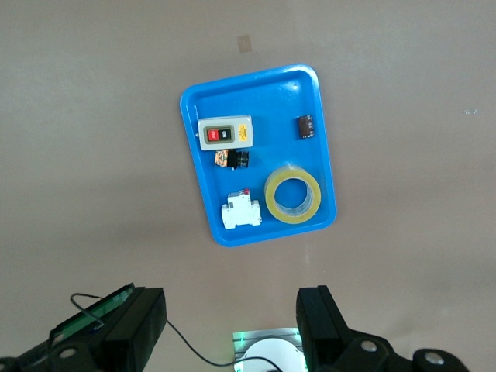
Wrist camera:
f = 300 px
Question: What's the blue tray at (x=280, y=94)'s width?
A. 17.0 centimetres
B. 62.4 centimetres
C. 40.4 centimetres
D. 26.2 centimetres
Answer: D.

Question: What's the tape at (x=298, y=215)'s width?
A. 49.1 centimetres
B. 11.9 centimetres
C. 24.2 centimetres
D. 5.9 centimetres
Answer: B.

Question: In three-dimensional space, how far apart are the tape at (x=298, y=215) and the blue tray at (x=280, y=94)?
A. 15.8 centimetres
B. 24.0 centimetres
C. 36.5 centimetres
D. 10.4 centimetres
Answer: B.

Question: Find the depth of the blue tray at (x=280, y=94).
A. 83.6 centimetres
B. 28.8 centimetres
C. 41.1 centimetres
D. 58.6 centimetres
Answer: D.

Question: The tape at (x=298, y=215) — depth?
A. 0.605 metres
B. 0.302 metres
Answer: A.

